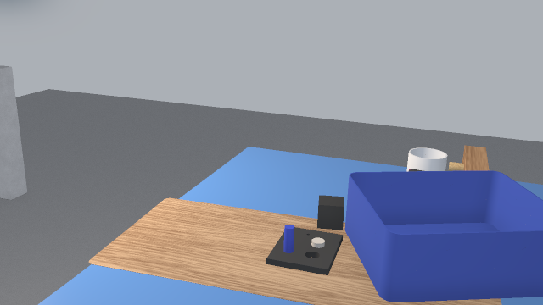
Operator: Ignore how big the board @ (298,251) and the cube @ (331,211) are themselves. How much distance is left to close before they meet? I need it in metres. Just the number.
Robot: 0.032
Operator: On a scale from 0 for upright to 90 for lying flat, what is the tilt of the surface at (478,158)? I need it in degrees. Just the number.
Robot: 90
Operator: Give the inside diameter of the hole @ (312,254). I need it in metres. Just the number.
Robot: 0.025
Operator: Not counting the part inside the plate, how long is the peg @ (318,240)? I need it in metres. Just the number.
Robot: 0.008
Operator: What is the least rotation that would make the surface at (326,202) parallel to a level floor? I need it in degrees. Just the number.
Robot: 2
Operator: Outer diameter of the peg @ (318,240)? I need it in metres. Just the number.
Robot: 0.023
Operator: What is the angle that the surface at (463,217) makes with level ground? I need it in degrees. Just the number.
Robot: 90
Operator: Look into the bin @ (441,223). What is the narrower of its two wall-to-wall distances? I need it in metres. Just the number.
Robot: 0.253
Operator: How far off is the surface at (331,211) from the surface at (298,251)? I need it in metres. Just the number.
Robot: 0.131
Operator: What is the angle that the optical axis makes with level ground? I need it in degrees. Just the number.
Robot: 18
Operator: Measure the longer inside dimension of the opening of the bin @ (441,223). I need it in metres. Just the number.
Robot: 0.294
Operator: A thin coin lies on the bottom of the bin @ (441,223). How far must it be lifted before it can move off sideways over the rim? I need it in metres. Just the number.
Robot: 0.109
